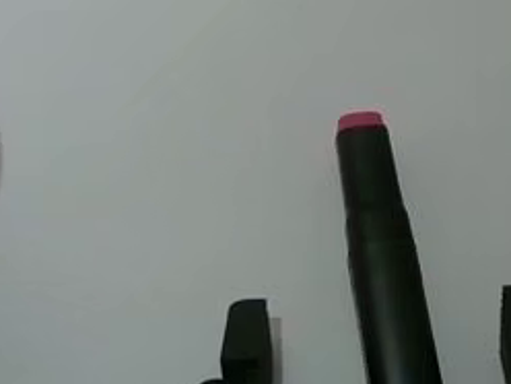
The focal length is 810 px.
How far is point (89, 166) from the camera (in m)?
0.22
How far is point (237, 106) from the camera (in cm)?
22.9
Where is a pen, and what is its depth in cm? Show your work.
Location: (369, 199)
Opposite edges: (356, 309), (425, 297)
Apparent size = sqrt((425 - 356)**2 + (309 - 297)**2) = 70 px
Actual size ~ 1.5 cm
Depth = focal length * actual size / apparent size = 810 * 1.5 / 70 = 17.4 cm
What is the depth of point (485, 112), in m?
0.23
